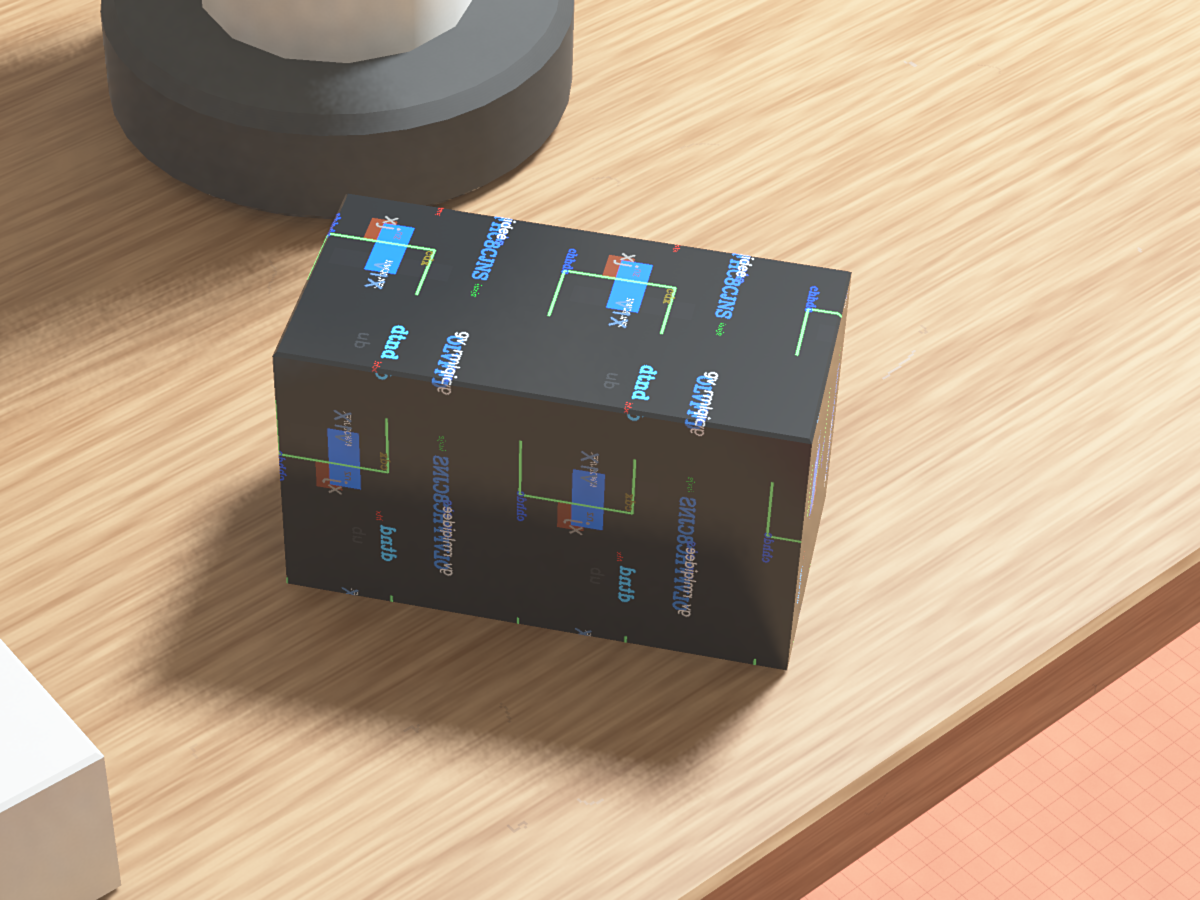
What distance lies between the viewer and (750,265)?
2.132 ft

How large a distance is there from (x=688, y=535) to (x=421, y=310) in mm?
78

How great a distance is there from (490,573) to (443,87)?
166 millimetres

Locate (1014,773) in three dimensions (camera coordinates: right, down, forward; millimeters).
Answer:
(211, 164, 1442)

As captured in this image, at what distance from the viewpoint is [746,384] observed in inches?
24.39

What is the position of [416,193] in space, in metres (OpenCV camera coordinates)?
(-0.050, -0.070, 0.770)

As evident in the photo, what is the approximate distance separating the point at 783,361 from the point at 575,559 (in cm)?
6.7

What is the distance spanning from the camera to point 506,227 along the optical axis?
657 millimetres

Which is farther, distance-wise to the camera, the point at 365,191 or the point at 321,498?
the point at 365,191

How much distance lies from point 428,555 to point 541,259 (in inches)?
2.87

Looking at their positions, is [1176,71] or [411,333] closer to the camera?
[411,333]

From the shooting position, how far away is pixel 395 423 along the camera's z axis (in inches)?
24.76

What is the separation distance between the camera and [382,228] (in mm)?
656

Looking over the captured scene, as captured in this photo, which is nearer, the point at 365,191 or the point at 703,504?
the point at 703,504

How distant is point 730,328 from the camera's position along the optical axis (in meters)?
0.633

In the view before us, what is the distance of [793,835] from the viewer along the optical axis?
2.044 ft

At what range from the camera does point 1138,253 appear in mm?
774
